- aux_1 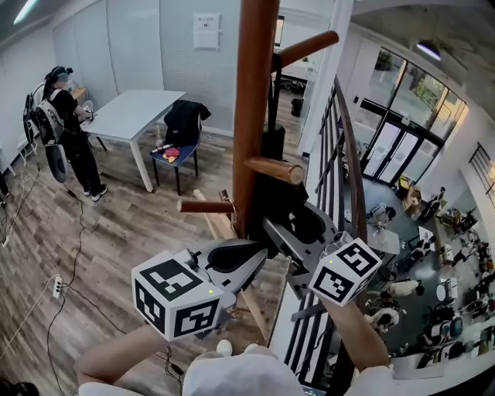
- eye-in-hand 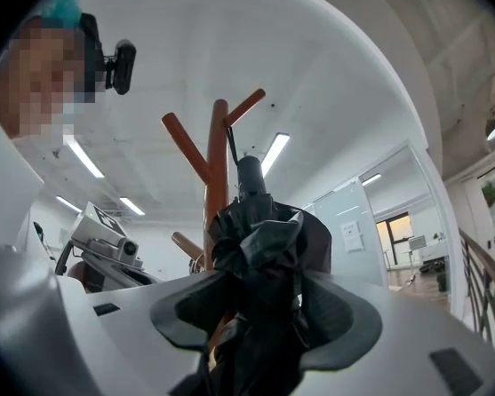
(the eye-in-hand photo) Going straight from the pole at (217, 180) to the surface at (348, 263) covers 265 cm.
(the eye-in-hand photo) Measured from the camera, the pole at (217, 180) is 16 cm away.
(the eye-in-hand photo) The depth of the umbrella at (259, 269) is 9 cm.
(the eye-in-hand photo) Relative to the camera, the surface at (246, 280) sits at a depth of 9 cm.
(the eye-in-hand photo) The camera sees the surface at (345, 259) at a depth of 187 cm.
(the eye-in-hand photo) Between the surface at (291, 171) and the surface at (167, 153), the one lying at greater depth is the surface at (291, 171).
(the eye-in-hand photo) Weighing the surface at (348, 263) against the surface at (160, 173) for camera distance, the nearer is the surface at (348, 263).
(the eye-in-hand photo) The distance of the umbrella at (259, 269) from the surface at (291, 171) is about 360 cm.
